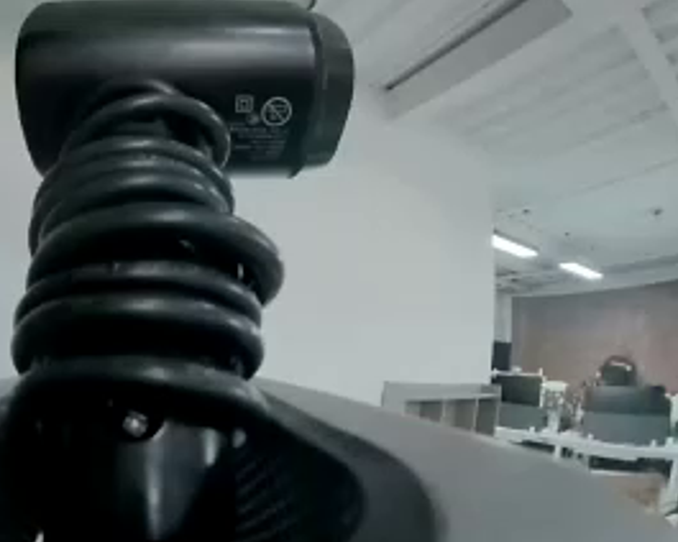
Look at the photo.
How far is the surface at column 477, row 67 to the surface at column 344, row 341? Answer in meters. 1.39 meters
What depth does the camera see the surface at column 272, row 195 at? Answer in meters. 1.67 meters
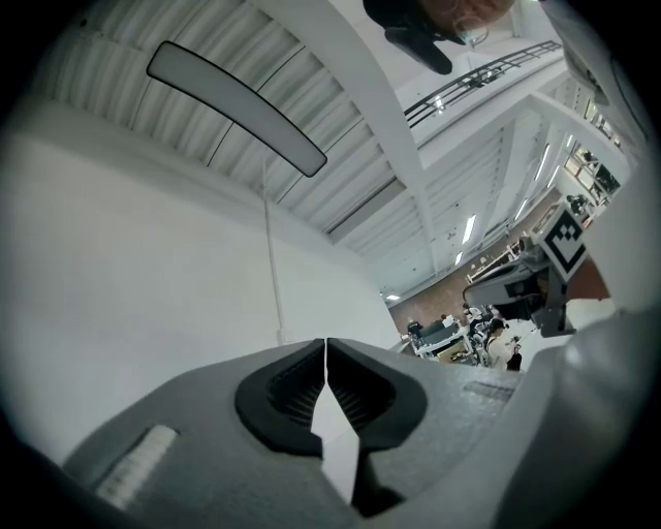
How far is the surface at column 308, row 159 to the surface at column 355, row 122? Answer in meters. 0.64 meters
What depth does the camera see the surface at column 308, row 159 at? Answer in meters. 0.87 meters
